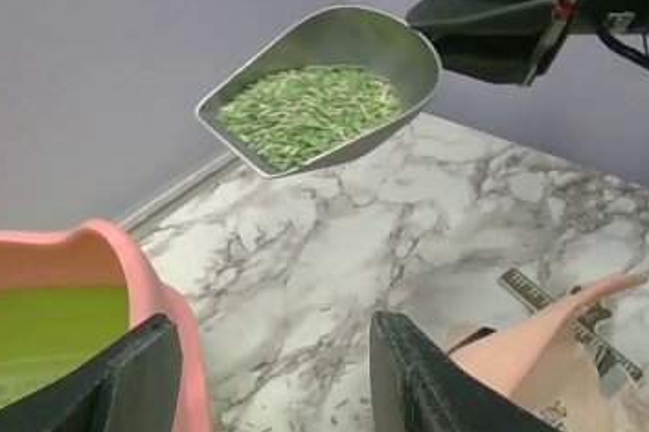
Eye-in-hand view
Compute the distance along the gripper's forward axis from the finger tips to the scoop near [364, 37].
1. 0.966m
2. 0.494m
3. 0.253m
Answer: 3
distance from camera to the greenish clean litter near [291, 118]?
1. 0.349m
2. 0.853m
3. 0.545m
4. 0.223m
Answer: 1
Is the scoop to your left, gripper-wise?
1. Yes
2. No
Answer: 2
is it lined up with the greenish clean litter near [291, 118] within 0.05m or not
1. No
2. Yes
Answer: 1
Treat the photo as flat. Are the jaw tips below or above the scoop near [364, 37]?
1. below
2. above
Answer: 1
